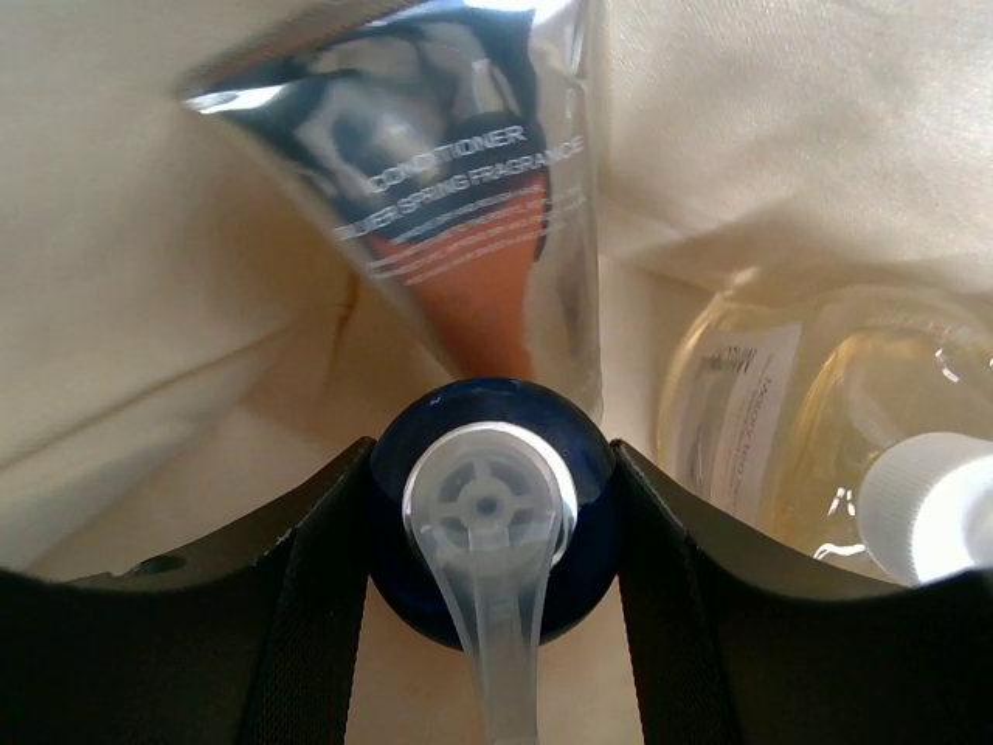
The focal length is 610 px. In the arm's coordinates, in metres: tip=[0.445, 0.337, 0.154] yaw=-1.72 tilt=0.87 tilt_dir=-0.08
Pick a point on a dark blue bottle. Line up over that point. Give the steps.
Dark blue bottle: pixel (407, 592)
Where the gripper would land: (495, 445)
Offset right in the picture ≈ -0.014 m
Offset up in the picture ≈ -0.023 m
Picture right, in the arm's axes = (cos(yaw), sin(yaw)) = (cos(-1.72), sin(-1.72)) = (-0.149, -0.989)
Picture up, in the arm's axes = (-sin(yaw), cos(yaw)) = (0.989, -0.149)
Move = offset right * picture right + offset up * picture up = -0.014 * (-0.149, -0.989) + (-0.023) * (0.989, -0.149) = (-0.021, 0.017) m
New position = tip + move = (0.445, 0.337) + (-0.021, 0.017) = (0.424, 0.354) m
Length of the move = sqrt((-0.021)^2 + 0.017^2) = 0.027 m
Already lined up (within 0.02 m)? 0.027 >= 0.02, so no
